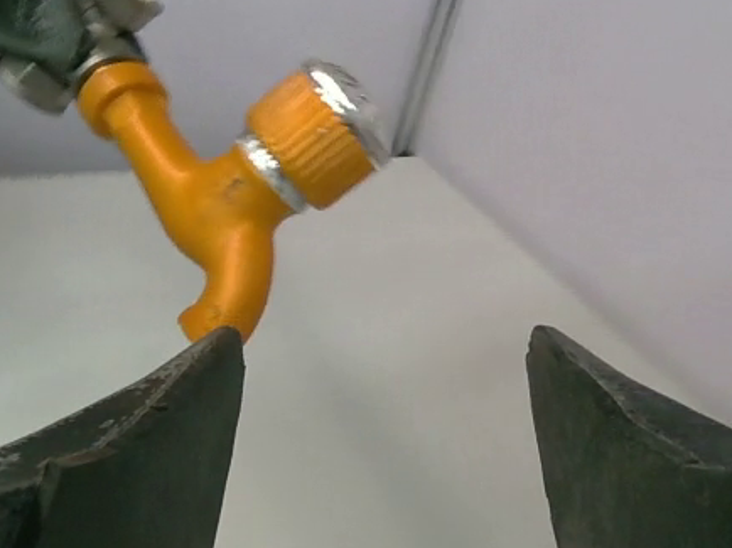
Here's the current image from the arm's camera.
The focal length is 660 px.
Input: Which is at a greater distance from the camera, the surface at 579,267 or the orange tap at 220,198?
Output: the surface at 579,267
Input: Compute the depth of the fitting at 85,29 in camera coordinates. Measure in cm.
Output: 21 cm
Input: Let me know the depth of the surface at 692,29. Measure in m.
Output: 0.66 m
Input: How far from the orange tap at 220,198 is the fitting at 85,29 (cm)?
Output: 7 cm
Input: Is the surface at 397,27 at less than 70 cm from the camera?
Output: no
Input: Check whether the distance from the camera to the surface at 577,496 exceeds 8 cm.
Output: yes
